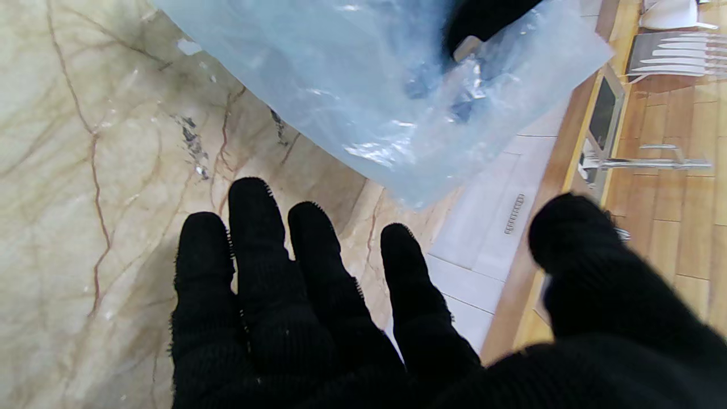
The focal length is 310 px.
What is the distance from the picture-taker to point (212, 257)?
3.80 inches

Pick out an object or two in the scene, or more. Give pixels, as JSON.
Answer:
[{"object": "film", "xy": [364, 91]}]

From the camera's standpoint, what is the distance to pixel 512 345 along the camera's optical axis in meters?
0.381

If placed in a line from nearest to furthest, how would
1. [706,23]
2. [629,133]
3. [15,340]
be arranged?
[15,340] < [629,133] < [706,23]

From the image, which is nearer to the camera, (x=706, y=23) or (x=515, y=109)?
(x=515, y=109)

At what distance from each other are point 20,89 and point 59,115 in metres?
0.013

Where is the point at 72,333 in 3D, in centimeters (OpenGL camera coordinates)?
(-13.2, -5.9, -13.9)

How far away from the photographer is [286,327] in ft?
0.248

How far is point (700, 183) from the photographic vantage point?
1.296 ft

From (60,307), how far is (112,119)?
8.5cm

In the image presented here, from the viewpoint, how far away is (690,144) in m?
0.434

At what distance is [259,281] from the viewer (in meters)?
0.085

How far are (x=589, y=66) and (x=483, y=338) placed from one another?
0.342 meters

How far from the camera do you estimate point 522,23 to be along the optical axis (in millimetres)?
157

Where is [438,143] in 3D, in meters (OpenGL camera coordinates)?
(0.044, 0.035, -0.181)

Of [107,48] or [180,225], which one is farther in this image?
[180,225]

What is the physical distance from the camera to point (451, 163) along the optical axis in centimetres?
19.0

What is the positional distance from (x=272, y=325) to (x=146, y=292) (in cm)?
12.5
